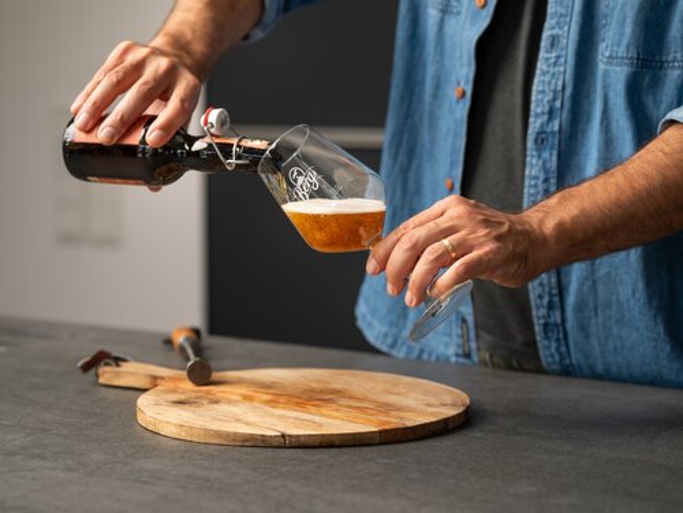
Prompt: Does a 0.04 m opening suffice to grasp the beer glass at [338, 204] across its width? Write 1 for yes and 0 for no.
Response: 0

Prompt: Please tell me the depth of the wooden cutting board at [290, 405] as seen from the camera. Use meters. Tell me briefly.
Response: Depth: 1.60 m.

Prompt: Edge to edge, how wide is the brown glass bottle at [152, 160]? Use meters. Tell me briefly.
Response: About 0.06 m, judging by the image.

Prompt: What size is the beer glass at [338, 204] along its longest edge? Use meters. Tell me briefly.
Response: It's about 0.21 m long.

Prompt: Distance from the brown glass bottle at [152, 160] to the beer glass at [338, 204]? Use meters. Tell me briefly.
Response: Roughly 0.24 m.

